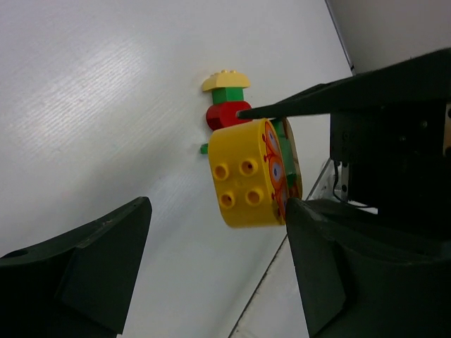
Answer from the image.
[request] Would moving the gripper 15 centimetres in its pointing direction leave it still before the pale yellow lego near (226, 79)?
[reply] yep
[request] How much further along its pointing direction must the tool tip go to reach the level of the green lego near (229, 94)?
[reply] 0.232 metres
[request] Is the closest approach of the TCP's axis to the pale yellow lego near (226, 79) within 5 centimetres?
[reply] nope
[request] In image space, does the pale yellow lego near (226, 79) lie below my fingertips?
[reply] nope
